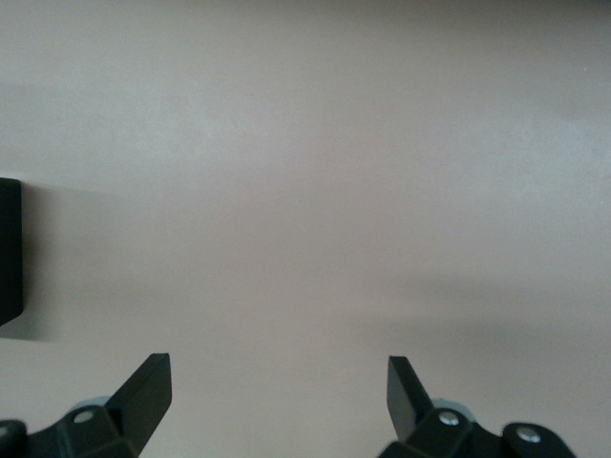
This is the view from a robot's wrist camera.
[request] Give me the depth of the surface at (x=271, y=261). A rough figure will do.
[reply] 57 cm
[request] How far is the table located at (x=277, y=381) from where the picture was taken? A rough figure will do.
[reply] 59 cm
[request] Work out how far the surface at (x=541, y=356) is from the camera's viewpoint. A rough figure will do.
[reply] 57 cm
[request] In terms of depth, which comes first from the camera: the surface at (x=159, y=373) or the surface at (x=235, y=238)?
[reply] the surface at (x=159, y=373)
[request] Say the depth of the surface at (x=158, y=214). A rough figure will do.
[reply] 57 cm
